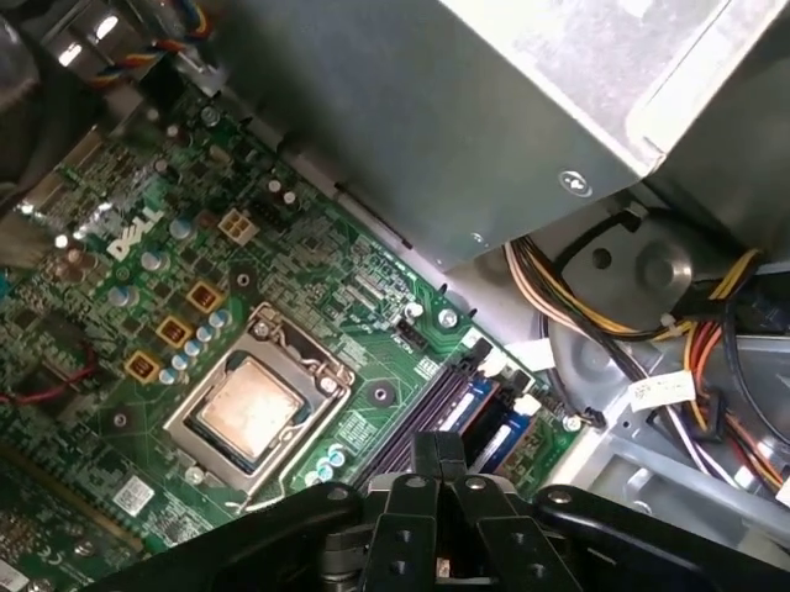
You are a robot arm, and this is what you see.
Query: If a curtain were drawn across the photo starting from the right edge, would the CPU socket be hidden before the centre is?
Result: No.
Query: If the robot shifts sideways to the camera's left, does it go toward or away from the CPU socket?
Result: Toward.
